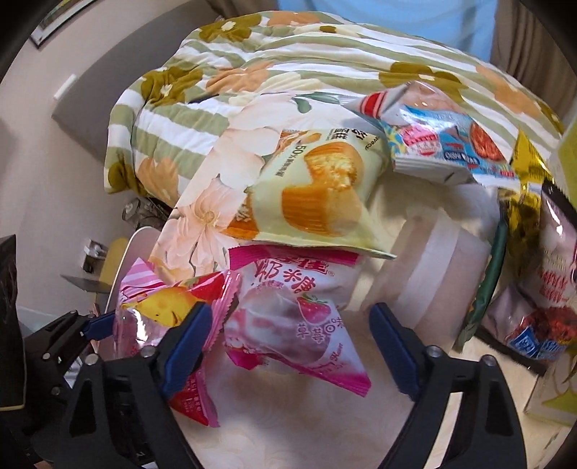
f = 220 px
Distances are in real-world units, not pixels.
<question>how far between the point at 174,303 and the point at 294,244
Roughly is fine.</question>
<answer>about 0.08 metres</answer>
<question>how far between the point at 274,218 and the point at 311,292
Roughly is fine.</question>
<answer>about 0.04 metres</answer>
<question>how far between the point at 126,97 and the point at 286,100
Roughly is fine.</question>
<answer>about 0.68 metres</answer>
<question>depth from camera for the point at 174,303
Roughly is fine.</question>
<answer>about 0.11 metres</answer>
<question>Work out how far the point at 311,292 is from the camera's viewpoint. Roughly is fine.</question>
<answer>about 0.11 metres</answer>
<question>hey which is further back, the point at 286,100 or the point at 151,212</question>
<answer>the point at 151,212</answer>
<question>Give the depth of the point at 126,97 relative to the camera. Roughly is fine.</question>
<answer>about 0.46 metres</answer>
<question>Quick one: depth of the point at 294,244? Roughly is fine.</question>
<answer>about 0.12 metres</answer>
